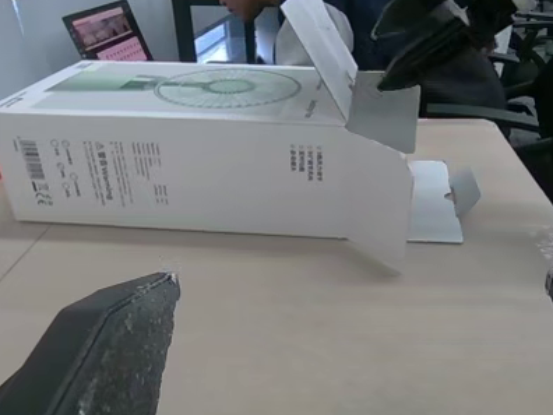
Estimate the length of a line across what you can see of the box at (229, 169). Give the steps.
True size: about 26.0 cm
Opposite edges: (76, 223), (416, 104)
Size in pixels = sqrt((416 - 76)^2 + (223 - 104)^2) = 360 px
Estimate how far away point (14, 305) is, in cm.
31.8
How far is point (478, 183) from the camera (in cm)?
49.1
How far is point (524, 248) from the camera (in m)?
0.393
